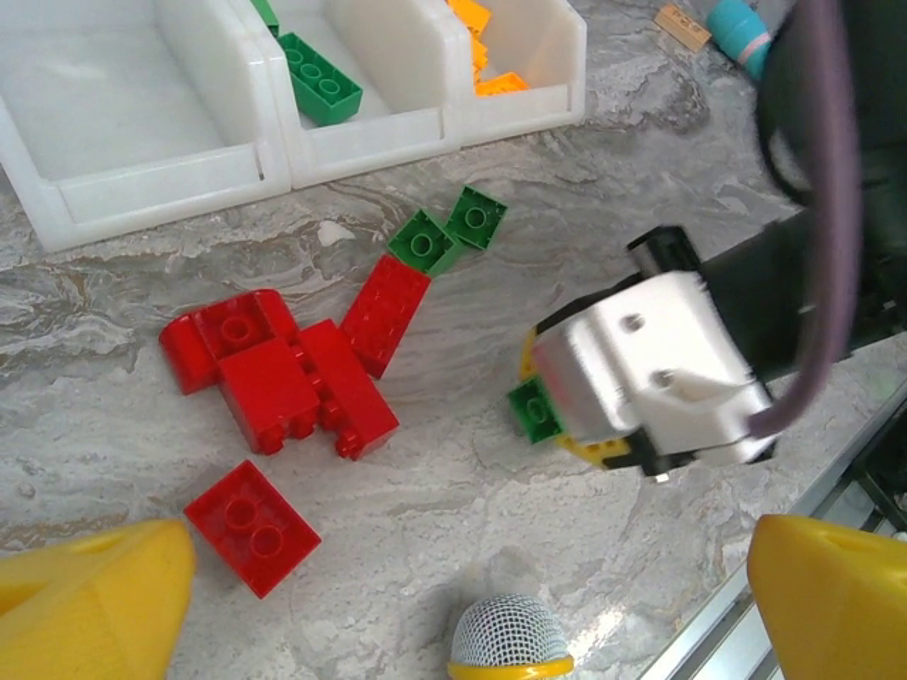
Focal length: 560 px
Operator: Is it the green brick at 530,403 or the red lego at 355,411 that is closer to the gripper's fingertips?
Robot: The red lego
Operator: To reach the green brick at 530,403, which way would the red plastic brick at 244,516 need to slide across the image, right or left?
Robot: Right
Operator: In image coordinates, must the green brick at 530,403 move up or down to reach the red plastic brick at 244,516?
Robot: Down
